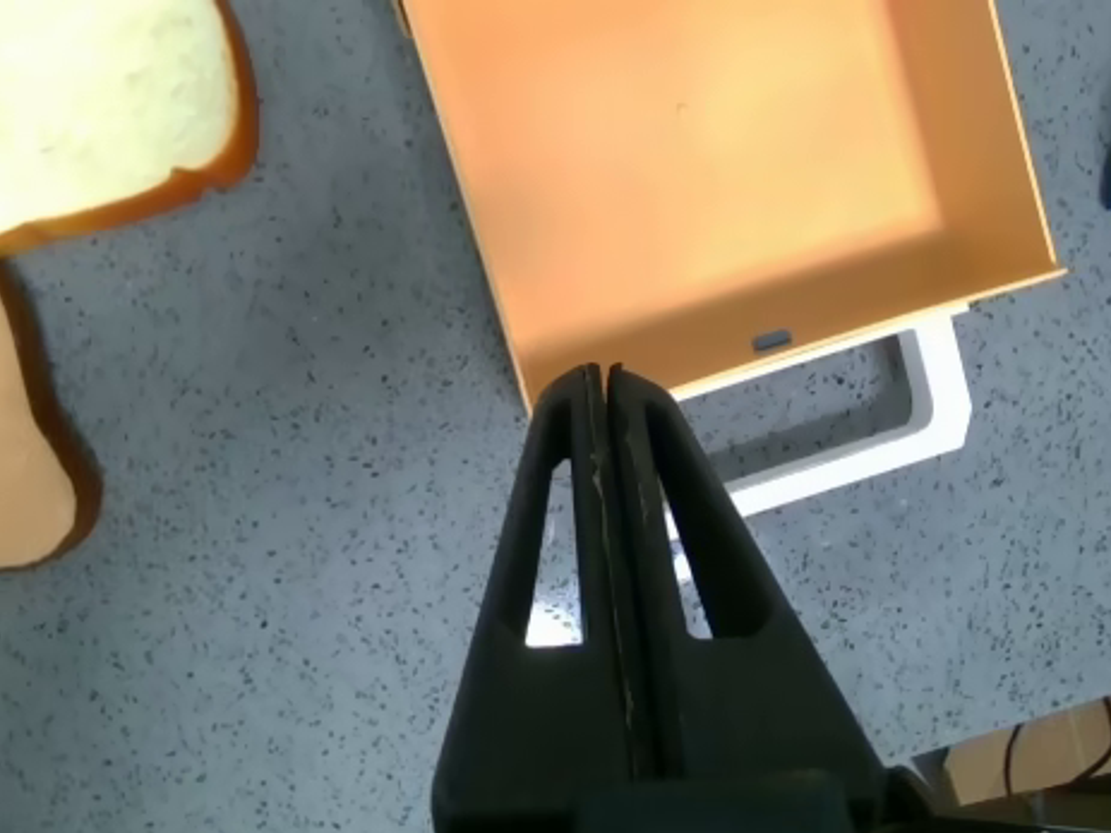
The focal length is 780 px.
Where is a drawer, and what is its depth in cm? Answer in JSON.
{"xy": [718, 166], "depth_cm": 31.8}
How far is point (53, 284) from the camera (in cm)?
31.6
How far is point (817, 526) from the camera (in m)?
0.334
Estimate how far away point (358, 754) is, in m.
0.332
